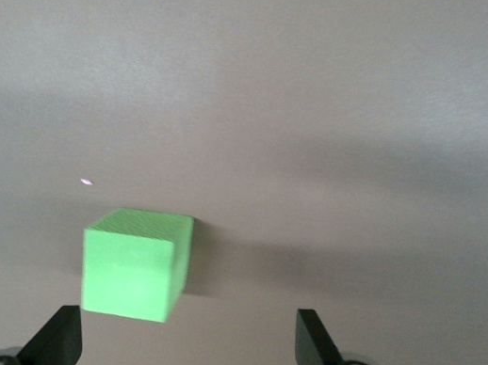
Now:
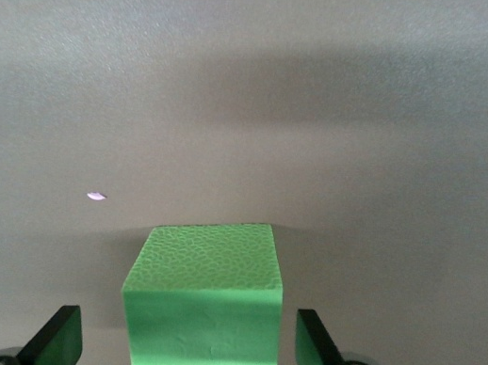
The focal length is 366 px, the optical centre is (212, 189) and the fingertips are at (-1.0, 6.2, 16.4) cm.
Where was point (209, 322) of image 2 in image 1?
[131, 257]
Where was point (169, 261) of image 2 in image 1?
[118, 222]
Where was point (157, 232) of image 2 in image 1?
[119, 210]
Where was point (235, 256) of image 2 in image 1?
[159, 226]
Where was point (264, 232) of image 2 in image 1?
[185, 220]
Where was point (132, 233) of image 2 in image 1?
[105, 209]
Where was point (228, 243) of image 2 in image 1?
[160, 221]
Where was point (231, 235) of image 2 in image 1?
[164, 218]
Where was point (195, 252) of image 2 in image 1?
[137, 222]
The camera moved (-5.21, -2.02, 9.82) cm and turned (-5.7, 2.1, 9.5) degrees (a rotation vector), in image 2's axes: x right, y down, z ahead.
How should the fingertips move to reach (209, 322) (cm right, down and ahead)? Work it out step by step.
In image 1: (131, 257)
Lens distortion: small
With the camera's turn undone = (131, 257) rotated by (5.7, -2.1, -9.5) degrees = (128, 234)
Parallax in y = 234 - 322 = -88 px
Pixels from centre = 234 - 189 = 45 px
Depth = (focal length · move down - pixels from centre · move ahead) / parallax = (366 · (-2.02) - 45 · 9.82) / (-88) = (-739.32 - 441.9) / (-88) = -1181.22 / (-88) = 13.4 cm
Right of the camera = (x - centre x) · depth / focal length = (209 - 212) · 13.4 / 366 = -0.1 cm
Down from the camera = (y - centre y) · depth / focal length = (322 - 189) · 13.4 / 366 = 4.9 cm
From the fingertips = (right, down, depth) - fingertips = (-0.1, 4.9, 13.4) - (-1.0, 6.2, 16.4) = (0.9, -1.3, -3.0) cm
If I closed now, would that point be between the fingertips? maybe
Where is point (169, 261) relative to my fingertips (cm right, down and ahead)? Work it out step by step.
In image 1: (118, 222)
Lens distortion: small
With the camera's turn undone = (118, 222) rotated by (5.7, -2.1, -9.5) degrees = (108, 202)
Parallax in x = 108 - 169 = -61 px
Pixels from centre = 108 - 212 = -104 px
Depth = (focal length · move right - pixels from centre · move ahead) / parallax = (366 · (-5.21) - (-104) · 9.82) / (-61) = (-1906.86 - (-1021.28)) / (-61) = -885.58 / (-61) = 14.5 cm
Right of the camera = (x - centre x) · depth / focal length = (169 - 212) · 14.5 / 366 = -1.7 cm
Down from the camera = (y - centre y) · depth / focal length = (261 - 189) · 14.5 / 366 = 2.9 cm
From the fingertips = (right, down, depth) - fingertips = (-1.7, 2.9, 14.5) - (-1.0, 6.2, 16.4) = (-0.7, -3.3, -1.9) cm
If I closed now, would that point be between the fingertips? no
